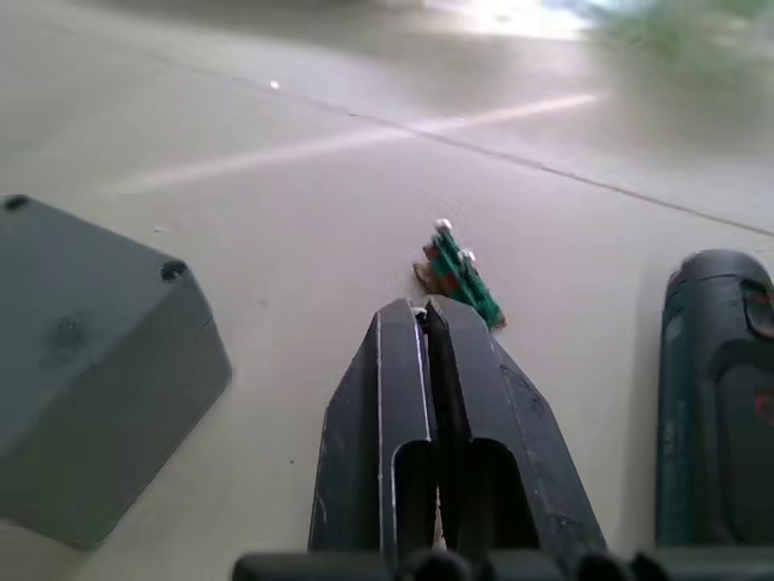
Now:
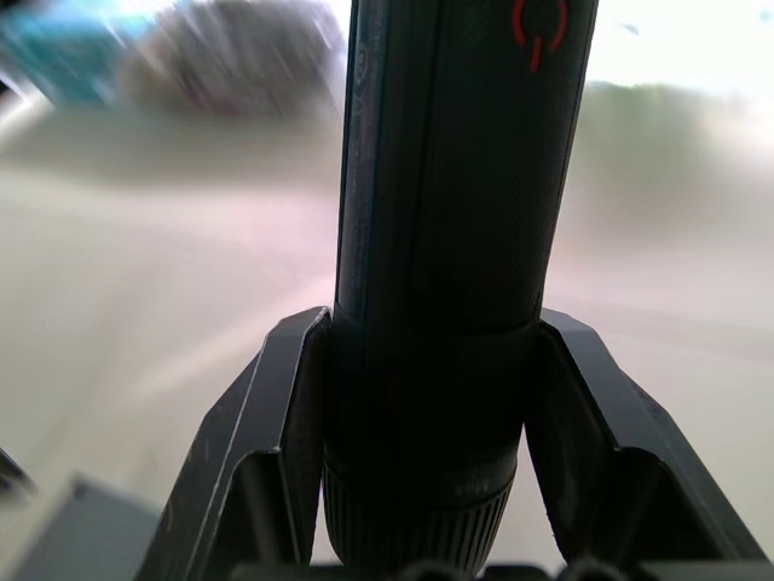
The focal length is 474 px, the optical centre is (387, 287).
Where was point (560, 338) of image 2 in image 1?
on the gripper
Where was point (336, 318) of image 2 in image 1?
on the gripper
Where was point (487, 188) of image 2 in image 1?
moved
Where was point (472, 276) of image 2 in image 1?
moved
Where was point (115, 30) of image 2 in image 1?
out of view
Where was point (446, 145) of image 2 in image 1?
moved
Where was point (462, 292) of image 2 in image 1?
moved
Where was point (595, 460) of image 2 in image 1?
on the gripper
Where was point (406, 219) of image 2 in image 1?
moved
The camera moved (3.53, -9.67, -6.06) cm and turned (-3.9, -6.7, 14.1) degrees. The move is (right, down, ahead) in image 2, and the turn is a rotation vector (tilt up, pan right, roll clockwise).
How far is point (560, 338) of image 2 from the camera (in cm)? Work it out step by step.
In image 1: it moves with the camera, so can't triangulate
Depth ≈ 7.6 cm
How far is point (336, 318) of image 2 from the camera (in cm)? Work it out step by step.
In image 1: it moves with the camera, so can't triangulate
Depth ≈ 8.0 cm
